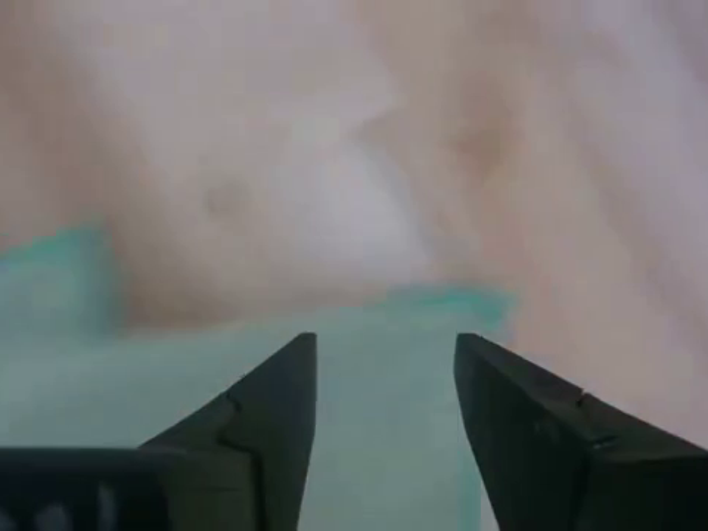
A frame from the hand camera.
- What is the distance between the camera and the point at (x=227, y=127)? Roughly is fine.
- 0.17m
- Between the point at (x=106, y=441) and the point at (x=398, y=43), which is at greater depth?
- the point at (x=398, y=43)
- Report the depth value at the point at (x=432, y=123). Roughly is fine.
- 0.18m
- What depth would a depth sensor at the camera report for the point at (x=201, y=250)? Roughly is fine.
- 0.16m
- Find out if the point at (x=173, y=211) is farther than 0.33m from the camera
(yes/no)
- no
